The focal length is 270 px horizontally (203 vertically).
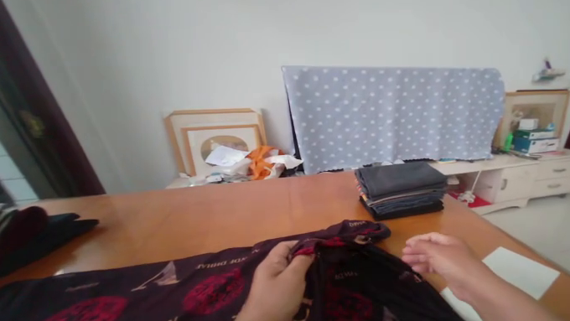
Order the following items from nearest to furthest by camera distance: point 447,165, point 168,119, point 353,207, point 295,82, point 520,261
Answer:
1. point 520,261
2. point 353,207
3. point 295,82
4. point 447,165
5. point 168,119

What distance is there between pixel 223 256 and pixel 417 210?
444mm

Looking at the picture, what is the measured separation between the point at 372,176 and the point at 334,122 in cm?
83.5

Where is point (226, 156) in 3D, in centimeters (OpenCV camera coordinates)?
(-30.6, -3.3, 169.7)

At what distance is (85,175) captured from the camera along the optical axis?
1.672m

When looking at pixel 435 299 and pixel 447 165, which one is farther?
pixel 447 165

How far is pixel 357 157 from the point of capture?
59.25 inches

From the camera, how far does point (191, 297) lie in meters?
0.461

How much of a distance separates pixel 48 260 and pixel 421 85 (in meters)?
1.588

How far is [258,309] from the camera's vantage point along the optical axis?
1.012ft

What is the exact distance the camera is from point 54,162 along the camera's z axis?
159.1cm

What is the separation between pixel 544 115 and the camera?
1567 mm

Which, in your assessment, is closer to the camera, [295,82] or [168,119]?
[295,82]

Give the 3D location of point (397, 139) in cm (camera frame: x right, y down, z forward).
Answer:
(66.8, -16.6, 147.6)

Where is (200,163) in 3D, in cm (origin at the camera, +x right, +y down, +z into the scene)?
(-45.2, 2.7, 175.3)

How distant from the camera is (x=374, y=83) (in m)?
1.335

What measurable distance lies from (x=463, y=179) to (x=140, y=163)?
2.231 metres

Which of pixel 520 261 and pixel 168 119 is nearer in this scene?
pixel 520 261

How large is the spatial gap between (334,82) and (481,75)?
3.023 feet

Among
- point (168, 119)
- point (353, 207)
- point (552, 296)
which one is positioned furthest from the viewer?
point (168, 119)

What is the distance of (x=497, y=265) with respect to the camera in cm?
38.2

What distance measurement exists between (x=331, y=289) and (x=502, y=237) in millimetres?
378

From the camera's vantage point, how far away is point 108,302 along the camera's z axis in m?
0.499
